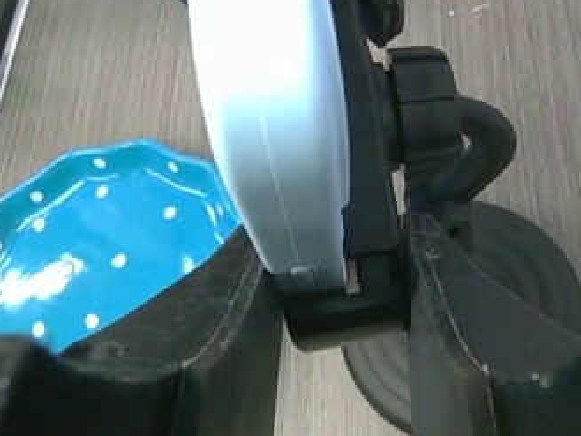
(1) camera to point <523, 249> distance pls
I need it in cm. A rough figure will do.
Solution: Approximately 31 cm
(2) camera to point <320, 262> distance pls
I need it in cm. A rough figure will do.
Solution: Approximately 10 cm
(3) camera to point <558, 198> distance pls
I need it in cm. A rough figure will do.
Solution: Approximately 33 cm
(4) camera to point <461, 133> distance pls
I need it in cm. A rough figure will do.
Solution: Approximately 15 cm
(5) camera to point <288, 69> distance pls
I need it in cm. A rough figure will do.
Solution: Approximately 6 cm
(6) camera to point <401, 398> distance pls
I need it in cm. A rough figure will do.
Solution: Approximately 31 cm
